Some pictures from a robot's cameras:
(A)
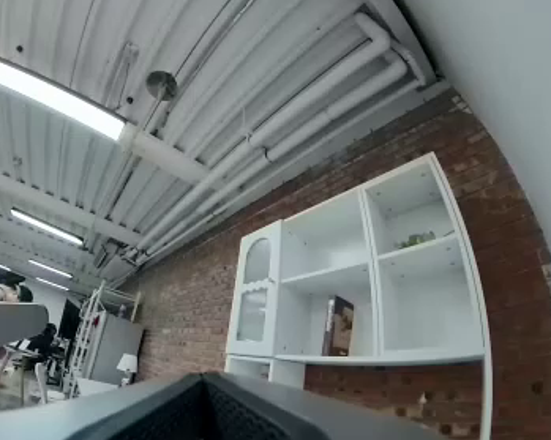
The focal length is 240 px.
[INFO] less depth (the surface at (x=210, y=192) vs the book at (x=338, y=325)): the book at (x=338, y=325)
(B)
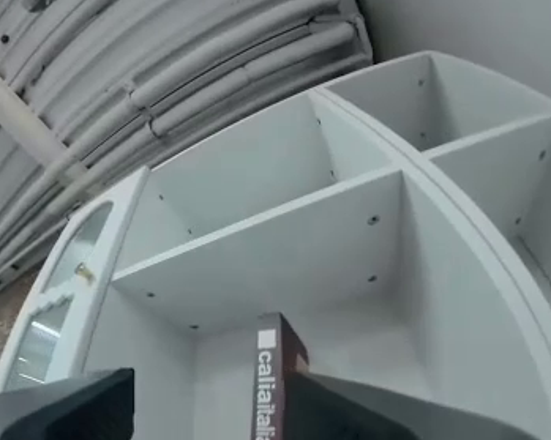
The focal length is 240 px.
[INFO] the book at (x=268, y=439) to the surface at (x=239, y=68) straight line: 1.14m
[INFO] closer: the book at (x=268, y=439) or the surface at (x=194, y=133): the book at (x=268, y=439)
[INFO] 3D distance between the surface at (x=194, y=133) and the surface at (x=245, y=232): 0.97m
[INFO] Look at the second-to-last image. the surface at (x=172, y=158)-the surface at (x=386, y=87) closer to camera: the surface at (x=386, y=87)
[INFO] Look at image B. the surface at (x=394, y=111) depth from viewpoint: 0.51m
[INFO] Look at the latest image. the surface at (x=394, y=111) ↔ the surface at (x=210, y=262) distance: 0.50m
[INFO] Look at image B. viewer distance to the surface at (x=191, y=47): 1.12m
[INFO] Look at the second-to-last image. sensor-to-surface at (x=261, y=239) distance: 1.24m
